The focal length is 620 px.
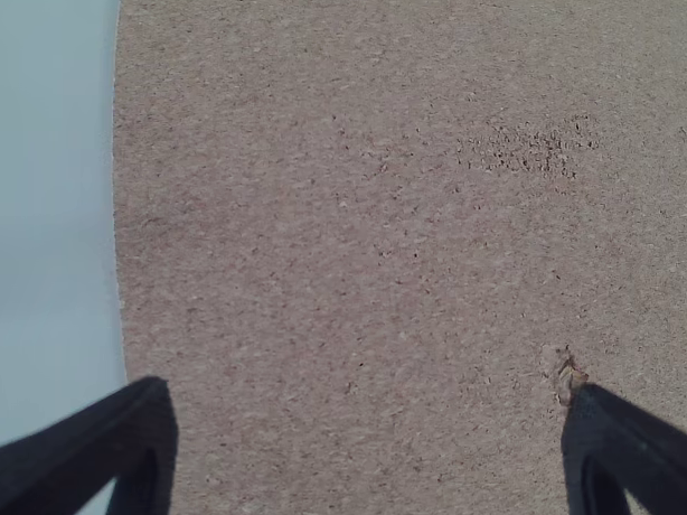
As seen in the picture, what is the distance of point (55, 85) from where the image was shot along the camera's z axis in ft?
0.577

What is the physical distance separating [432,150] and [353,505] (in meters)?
0.102

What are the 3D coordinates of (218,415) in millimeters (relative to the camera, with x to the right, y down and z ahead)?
(-33, 41, 153)

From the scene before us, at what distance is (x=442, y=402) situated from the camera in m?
0.158

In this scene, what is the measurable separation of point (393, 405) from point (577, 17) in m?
0.153

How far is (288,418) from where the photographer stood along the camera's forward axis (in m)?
0.155

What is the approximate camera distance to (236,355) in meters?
0.158

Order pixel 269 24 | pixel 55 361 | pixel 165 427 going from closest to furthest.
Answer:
pixel 165 427
pixel 55 361
pixel 269 24

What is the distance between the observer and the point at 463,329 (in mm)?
164

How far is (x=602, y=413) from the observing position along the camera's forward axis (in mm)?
78

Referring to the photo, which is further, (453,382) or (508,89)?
(508,89)

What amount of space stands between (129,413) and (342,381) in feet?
0.278

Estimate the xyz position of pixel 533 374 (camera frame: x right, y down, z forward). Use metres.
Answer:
(0.052, 0.032, 0.162)

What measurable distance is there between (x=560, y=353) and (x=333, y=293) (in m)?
0.066

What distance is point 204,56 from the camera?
180 mm

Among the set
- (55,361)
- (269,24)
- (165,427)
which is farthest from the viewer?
(269,24)

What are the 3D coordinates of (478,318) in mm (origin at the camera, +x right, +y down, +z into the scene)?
(37, 17, 165)

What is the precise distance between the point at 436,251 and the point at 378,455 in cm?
5.8

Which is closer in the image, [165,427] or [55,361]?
[165,427]

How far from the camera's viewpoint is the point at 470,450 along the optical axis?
0.509ft

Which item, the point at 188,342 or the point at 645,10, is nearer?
the point at 188,342

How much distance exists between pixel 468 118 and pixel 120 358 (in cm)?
12.3

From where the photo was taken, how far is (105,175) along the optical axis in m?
0.169
